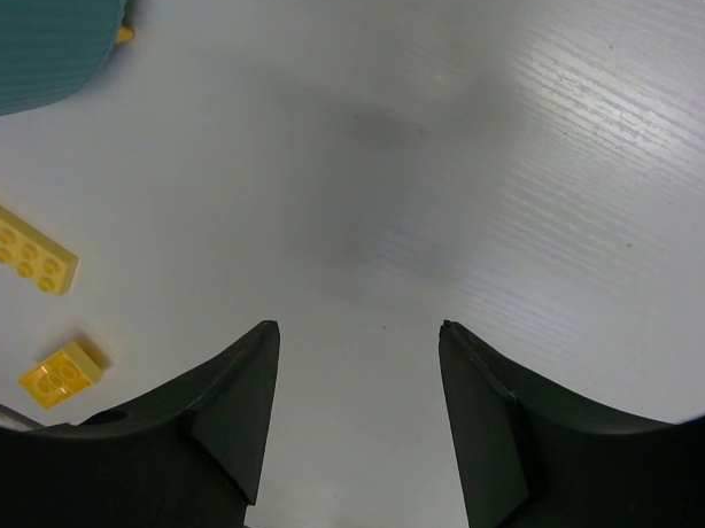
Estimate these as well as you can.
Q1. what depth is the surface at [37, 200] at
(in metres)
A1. ~0.277 m

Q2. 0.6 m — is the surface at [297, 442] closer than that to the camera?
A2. yes

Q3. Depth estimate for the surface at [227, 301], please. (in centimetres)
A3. ~27.2 cm

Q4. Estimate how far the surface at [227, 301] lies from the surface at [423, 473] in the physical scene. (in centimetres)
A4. ~16.8 cm

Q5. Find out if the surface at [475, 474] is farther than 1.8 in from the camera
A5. yes

